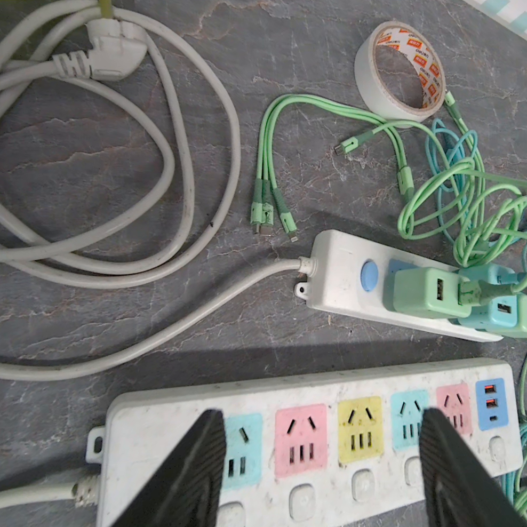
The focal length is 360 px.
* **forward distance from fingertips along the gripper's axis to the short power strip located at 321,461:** 0.069 metres.
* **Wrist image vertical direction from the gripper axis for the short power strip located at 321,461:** Down.
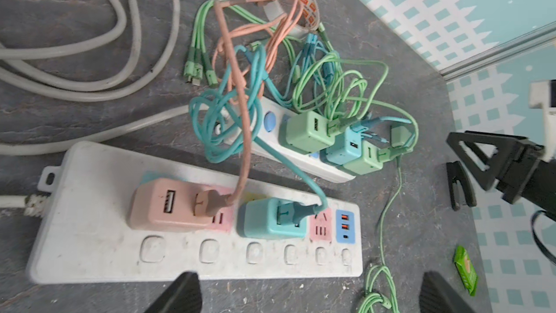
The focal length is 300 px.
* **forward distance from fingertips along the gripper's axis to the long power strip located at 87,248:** 0.063 metres.
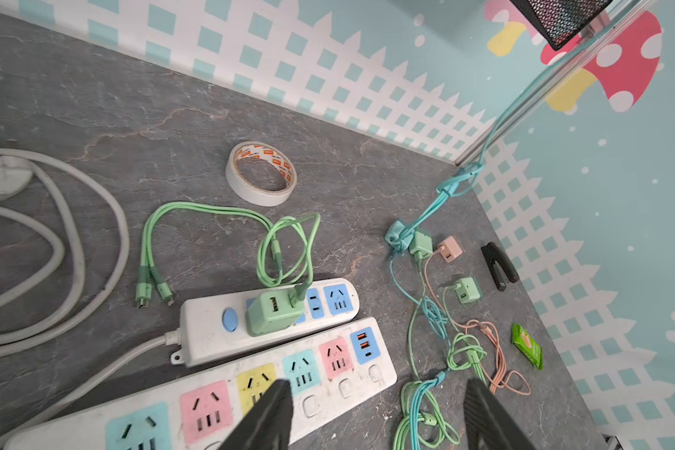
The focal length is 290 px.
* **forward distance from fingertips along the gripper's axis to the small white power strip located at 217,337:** 0.129 metres.
